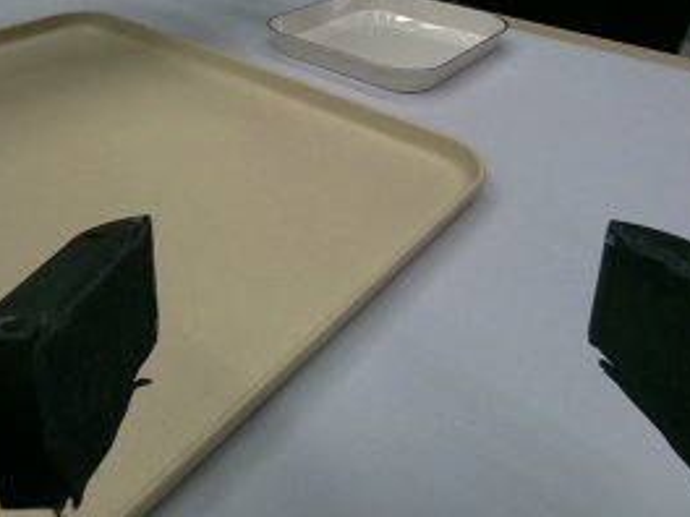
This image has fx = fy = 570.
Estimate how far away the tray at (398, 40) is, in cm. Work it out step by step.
True size: about 16.0 cm
Edges: (282, 16), (475, 59)
Size in the image = sqrt((475 - 282)^2 + (59 - 16)^2) = 198 px
Distance from the camera = focal length * true size / size in the image = 570 * 16.0 / 198 = 46.1 cm
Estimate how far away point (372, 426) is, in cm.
18.8
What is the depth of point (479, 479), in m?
0.173
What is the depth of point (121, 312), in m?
0.083
